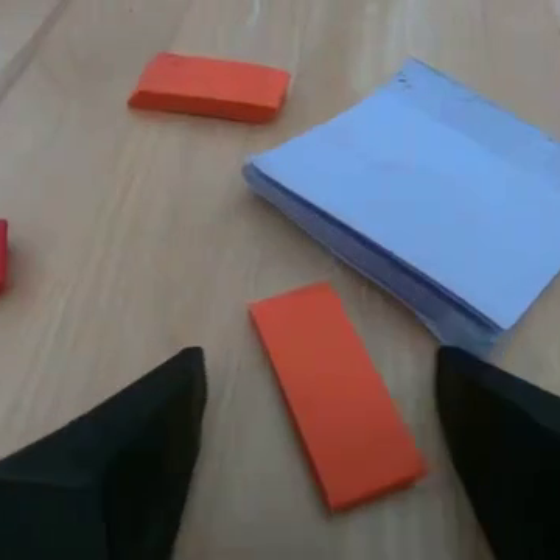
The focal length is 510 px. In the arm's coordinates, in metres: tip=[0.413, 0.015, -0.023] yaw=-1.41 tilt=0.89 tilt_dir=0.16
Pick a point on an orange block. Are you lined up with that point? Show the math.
Orange block: pixel (364, 456)
Where the gripper would land, going straight down: (316, 369)
Error right in the picture ≈ 0.006 m
Error up in the picture ≈ -0.021 m
Picture right, in the arm's axes = (cos(yaw), sin(yaw)) = (cos(-1.41), sin(-1.41)) = (0.160, -0.987)
Picture up, in the arm's axes = (-sin(yaw), cos(yaw)) = (0.987, 0.160)
Move = error right * picture right + error up * picture up = 0.006 * (0.160, -0.987) + (-0.021) * (0.987, 0.160) = (-0.020, -0.009) m
New position = tip + move = (0.413, 0.015) + (-0.020, -0.009) = (0.393, 0.006) m
Length of the move = sqrt((-0.020)^2 + (-0.009)^2) = 0.022 m
Lined up (within 0.02 m)? 0.022 >= 0.02, so no
